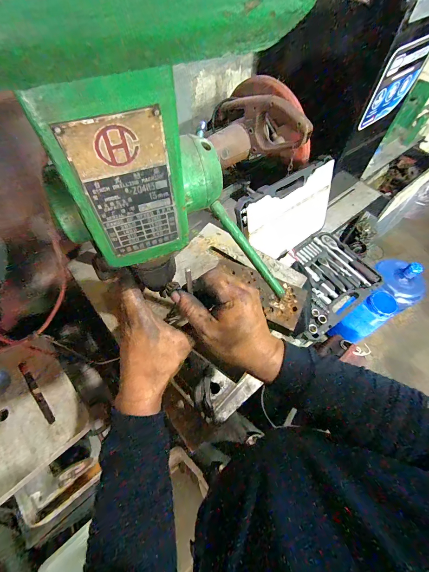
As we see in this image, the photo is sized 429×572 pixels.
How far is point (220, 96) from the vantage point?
3.186 ft

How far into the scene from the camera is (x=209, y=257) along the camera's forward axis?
1.784ft

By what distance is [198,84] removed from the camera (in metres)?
0.89

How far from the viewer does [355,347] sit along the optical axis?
4.201 feet

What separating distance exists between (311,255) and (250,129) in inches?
18.12

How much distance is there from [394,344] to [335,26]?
149.2 centimetres

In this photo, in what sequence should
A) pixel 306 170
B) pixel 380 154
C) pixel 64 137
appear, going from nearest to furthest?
pixel 64 137, pixel 306 170, pixel 380 154

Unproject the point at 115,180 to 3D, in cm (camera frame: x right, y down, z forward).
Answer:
(-6.7, -7.1, 17.8)

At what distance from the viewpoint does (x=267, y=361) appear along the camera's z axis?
296 millimetres

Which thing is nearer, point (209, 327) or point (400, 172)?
point (209, 327)

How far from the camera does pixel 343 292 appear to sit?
889mm

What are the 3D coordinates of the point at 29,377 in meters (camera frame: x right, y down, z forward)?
(-0.413, 0.205, 0.591)

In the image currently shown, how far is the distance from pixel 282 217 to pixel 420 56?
0.58 meters

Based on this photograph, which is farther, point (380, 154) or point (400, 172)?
point (400, 172)

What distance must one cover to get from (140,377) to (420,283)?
4.792 ft

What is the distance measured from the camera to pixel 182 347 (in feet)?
1.03

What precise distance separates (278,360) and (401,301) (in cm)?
126.7

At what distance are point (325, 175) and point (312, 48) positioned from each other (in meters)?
0.44

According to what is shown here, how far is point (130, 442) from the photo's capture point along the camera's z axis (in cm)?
77.5

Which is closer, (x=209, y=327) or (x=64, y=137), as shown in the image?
(x=64, y=137)

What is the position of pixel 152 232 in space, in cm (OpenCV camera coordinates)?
(-5.3, -4.6, 23.0)

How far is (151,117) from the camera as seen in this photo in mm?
155

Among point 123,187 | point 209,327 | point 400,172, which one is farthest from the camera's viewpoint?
point 400,172
